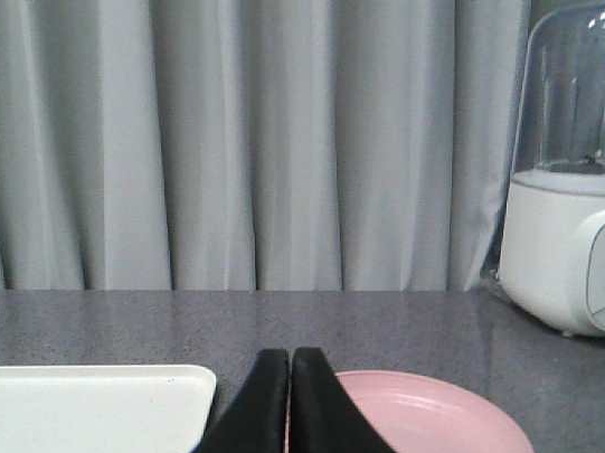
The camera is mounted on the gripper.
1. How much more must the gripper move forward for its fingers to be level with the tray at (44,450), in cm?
24.8 cm
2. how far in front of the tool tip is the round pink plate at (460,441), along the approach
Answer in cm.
24.4 cm
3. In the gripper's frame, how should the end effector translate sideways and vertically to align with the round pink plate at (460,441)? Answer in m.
right: 0.133 m and down: 0.217 m
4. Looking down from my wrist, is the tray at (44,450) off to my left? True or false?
true
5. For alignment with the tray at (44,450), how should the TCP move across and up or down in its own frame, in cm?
left: 18.5 cm and down: 22.5 cm
